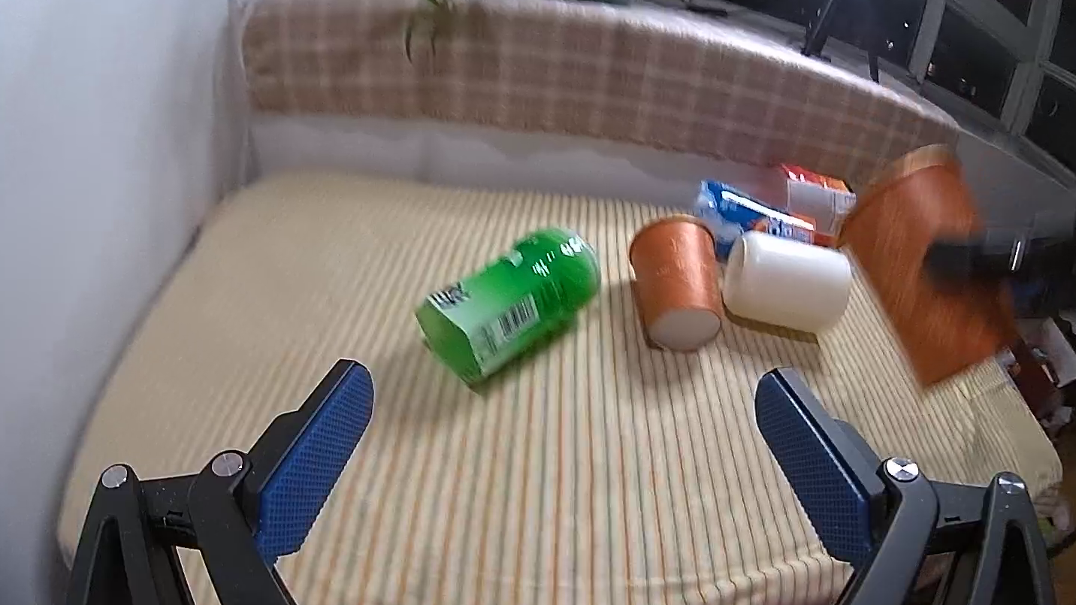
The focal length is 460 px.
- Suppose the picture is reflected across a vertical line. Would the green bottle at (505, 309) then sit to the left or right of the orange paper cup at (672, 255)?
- Right.
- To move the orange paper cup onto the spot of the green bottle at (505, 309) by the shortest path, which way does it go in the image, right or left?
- Left.
